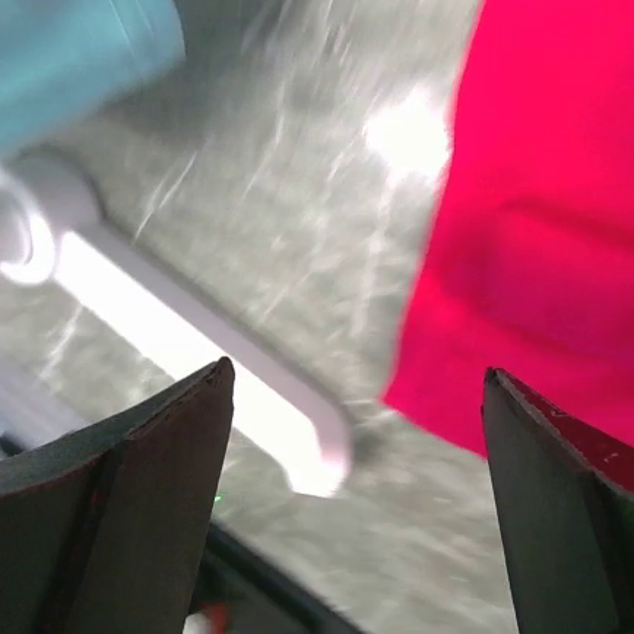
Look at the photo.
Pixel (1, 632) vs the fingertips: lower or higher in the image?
Lower

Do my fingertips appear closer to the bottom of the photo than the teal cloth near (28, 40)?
Yep

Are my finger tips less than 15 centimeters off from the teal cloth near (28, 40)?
Yep

